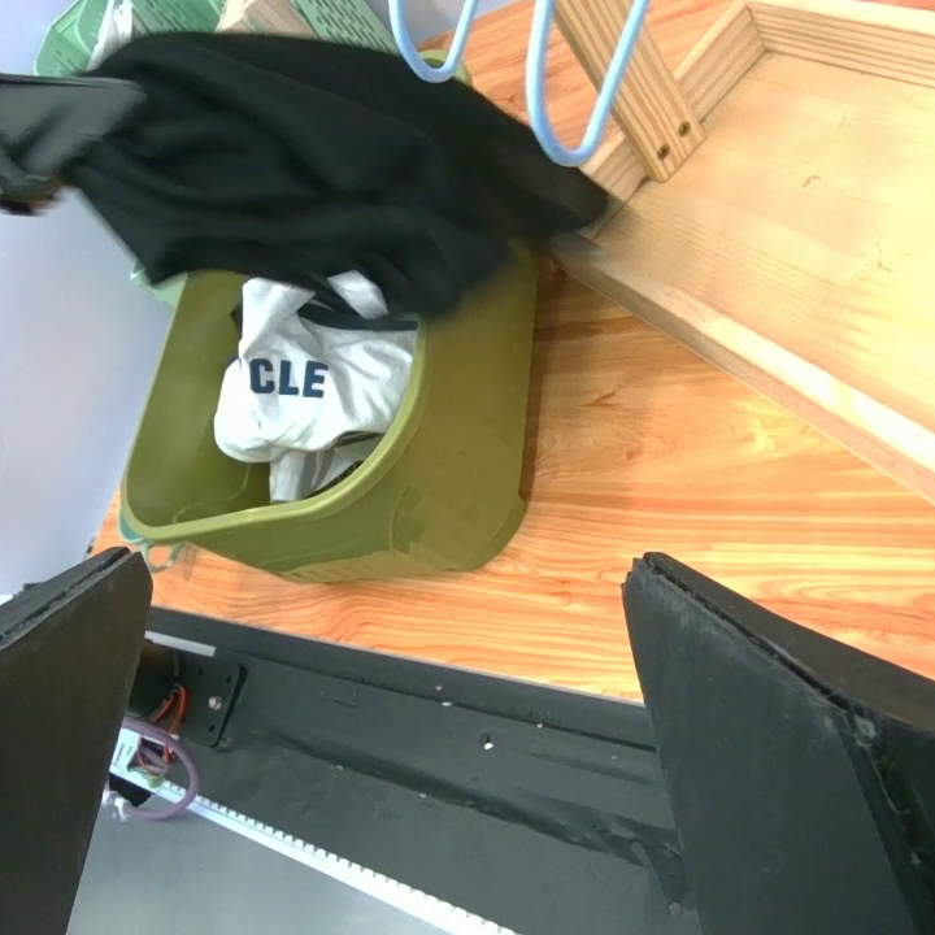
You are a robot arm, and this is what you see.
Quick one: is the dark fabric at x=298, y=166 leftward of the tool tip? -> yes
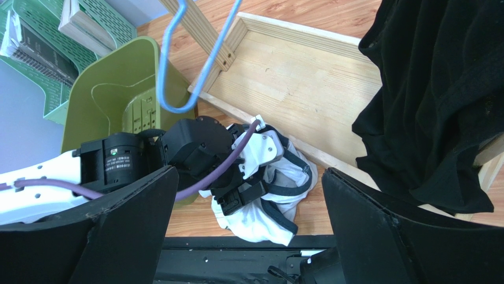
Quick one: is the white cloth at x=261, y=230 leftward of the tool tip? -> no
